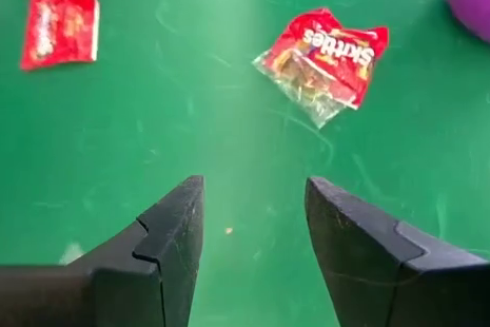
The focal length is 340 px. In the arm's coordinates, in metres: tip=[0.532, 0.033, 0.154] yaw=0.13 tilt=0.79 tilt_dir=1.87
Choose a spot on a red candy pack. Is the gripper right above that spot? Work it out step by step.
Red candy pack: at (62, 19)
Going straight down, the gripper lands at: (281, 245)
Error right in the picture ~ -0.195 m
Error up in the picture ~ 0.207 m
Picture right, in the arm's axes = (cos(yaw), sin(yaw)) = (cos(0.13), sin(0.13)) = (0.992, 0.130)
Picture up, in the arm's axes = (-sin(yaw), cos(yaw)) = (-0.130, 0.992)
Move = error right * picture right + error up * picture up = -0.195 * (0.992, 0.130) + 0.207 * (-0.130, 0.992) = (-0.220, 0.180) m
New position = tip + move = (0.532, 0.033) + (-0.220, 0.180) = (0.312, 0.213) m
Distance to move = sqrt((-0.220)**2 + 0.180**2) = 0.284 m
Lined up (within 0.02 m)? 0.284 >= 0.02, so no
